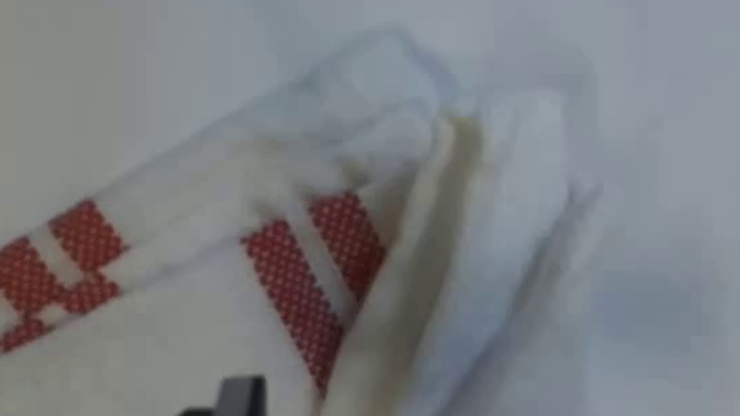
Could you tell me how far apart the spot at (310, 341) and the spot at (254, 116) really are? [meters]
0.046m
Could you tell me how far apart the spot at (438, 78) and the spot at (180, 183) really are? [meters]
0.054m
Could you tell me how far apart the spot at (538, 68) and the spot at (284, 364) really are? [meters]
0.078m
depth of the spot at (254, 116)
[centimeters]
19.4cm
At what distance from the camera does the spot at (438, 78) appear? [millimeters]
199mm
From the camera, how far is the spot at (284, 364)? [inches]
7.9in
